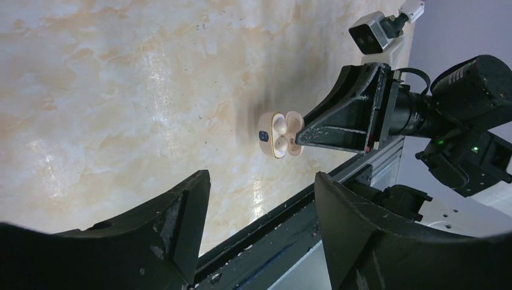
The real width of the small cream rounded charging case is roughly 0.044 metres.
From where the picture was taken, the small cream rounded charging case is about 0.290 metres away.
